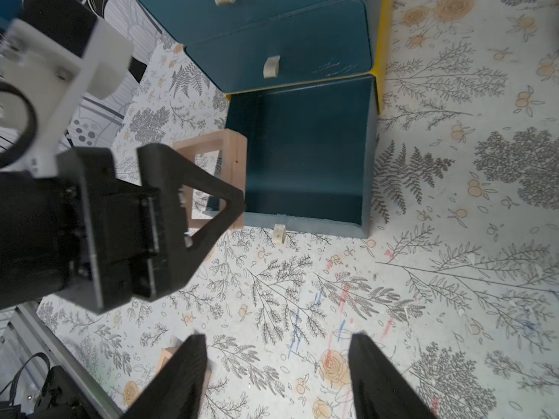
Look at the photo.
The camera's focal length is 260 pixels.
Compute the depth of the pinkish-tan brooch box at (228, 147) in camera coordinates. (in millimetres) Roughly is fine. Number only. 195
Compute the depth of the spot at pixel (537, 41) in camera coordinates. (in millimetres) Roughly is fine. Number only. 261
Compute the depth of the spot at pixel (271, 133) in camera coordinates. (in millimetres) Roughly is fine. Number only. 375
